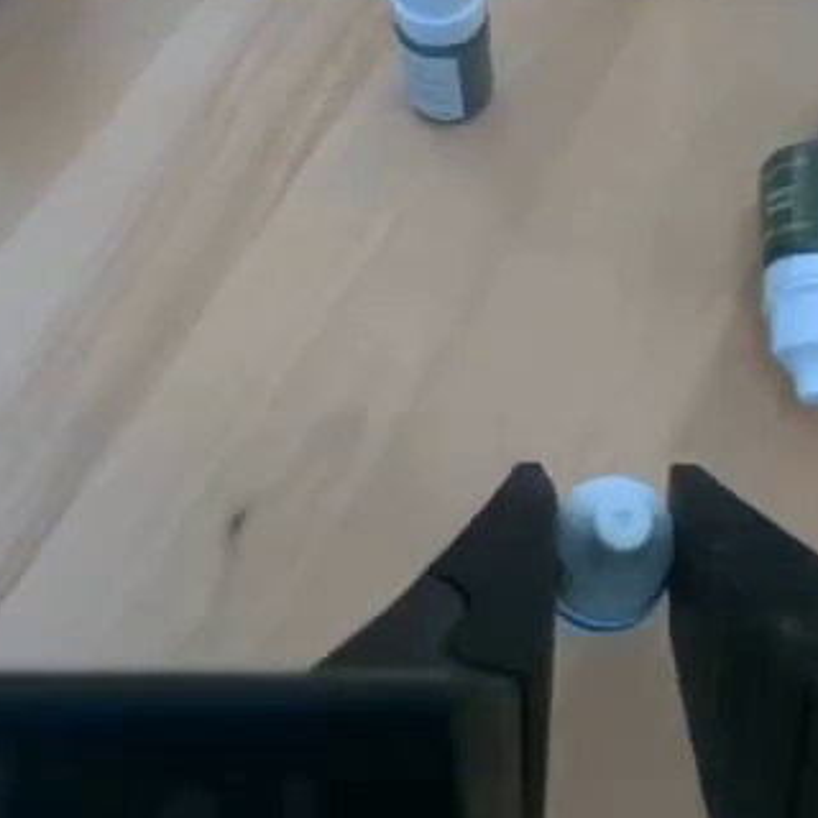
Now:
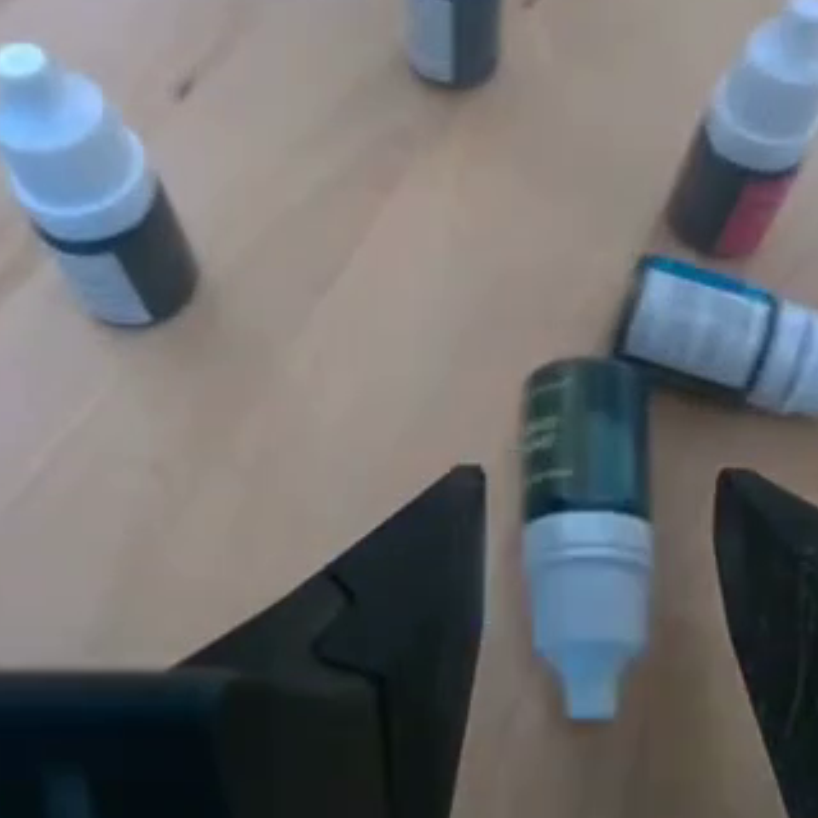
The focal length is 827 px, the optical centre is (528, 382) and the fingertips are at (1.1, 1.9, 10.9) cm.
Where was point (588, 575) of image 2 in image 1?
[815, 297]
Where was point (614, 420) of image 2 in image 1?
out of view
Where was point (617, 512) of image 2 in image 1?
out of view
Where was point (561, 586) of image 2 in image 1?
[794, 306]
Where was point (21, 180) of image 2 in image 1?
out of view
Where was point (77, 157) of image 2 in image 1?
out of view
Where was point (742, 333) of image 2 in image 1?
out of view
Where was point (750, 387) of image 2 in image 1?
out of view
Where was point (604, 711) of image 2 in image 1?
out of view
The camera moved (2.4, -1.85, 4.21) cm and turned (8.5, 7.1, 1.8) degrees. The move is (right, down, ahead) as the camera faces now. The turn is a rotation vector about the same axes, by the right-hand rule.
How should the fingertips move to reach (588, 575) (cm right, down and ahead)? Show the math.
In image 1: (815, 297)
Lens distortion: small
Corrected for the turn = (815, 297) rotated by (-8.5, -7.1, -1.8) degrees = (702, 414)
Disparity in y = 414 - 575 = -161 px
Pixels from centre = 414 - 382 = 32 px
Depth = (focal length · move down - pixels from centre · move ahead) / disparity = (827 · (-1.85) - 32 · 4.21) / (-161) = (-1529.95 - 134.72) / (-161) = -1664.67 / (-161) = 10.3 cm
Right of the camera = (x - centre x) · depth / focal length = (588 - 528) · 10.3 / 827 = 0.7 cm
Down from the camera = (y - centre y) · depth / focal length = (575 - 382) · 10.3 / 827 = 2.4 cm
Offset = (right, down, depth) - fingertips = (0.7, 2.4, 10.3) - (1.1, 1.9, 10.9) = (-0.4, 0.5, -0.6) cm
If I closed now, would that point be between the fingertips? yes
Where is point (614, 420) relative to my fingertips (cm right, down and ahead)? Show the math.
In image 1: out of view, so can't triangulate
Depth ≈ 11.3 cm
Right of the camera = (x - centre x) · depth / focal length = (614 - 528) · 11.3 / 827 = 1.2 cm
Down from the camera = (y - centre y) · depth / focal length = (420 - 382) · 11.3 / 827 = 0.5 cm
Offset = (right, down, depth) - fingertips = (1.2, 0.5, 11.3) - (1.1, 1.9, 10.9) = (0.1, -1.4, 0.4) cm
If I closed now, would that point be between the fingertips? maybe
